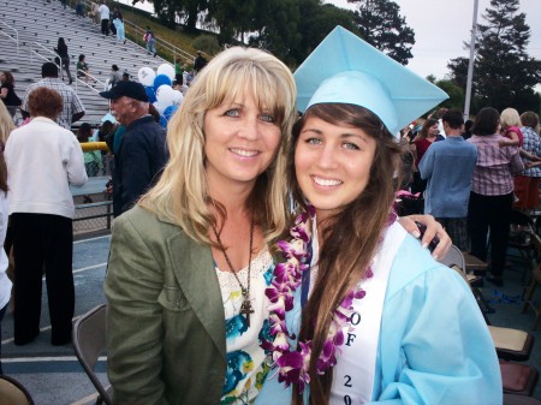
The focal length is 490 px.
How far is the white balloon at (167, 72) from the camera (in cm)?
845.3
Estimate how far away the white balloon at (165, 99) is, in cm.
719.9
